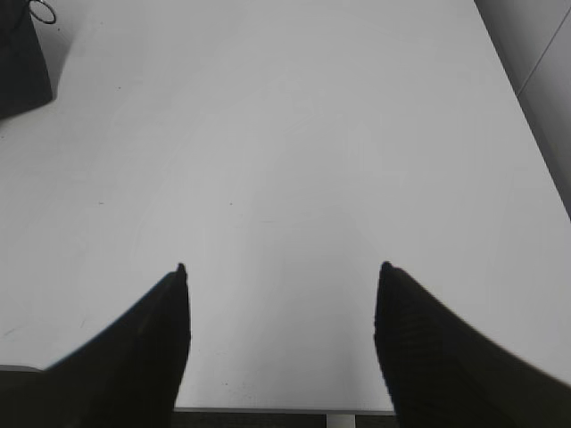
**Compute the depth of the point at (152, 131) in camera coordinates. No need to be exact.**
It's roughly 0.44 meters from the lens.

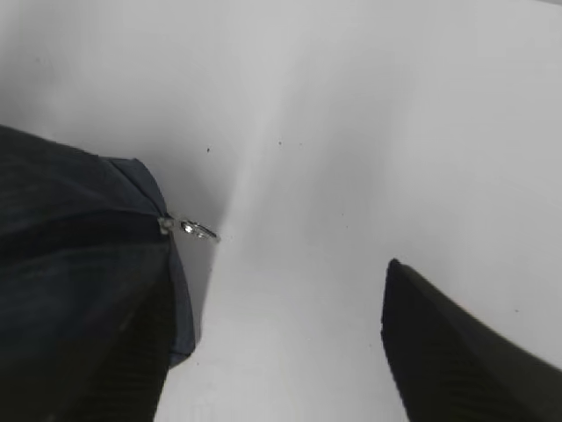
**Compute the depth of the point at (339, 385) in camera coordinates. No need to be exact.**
It's roughly 0.25 meters from the lens.

